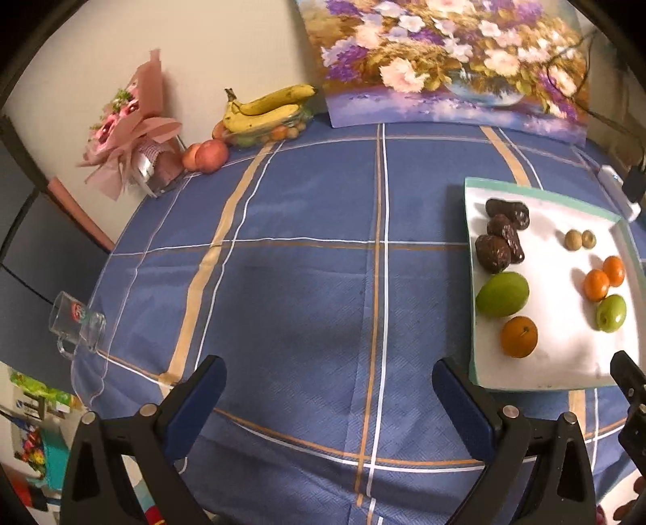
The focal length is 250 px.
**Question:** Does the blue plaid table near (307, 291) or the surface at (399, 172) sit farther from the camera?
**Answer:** The surface at (399, 172) is the farther one.

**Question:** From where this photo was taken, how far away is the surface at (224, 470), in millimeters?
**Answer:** I'd say 171 millimeters.

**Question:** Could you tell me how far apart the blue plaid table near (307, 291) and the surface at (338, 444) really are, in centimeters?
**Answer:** It's about 14.9 centimeters.

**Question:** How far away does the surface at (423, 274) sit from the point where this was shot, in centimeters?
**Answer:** Roughly 22.7 centimeters from the viewpoint.

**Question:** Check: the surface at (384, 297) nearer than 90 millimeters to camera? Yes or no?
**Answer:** No

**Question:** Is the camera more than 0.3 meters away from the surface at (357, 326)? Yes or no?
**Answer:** No

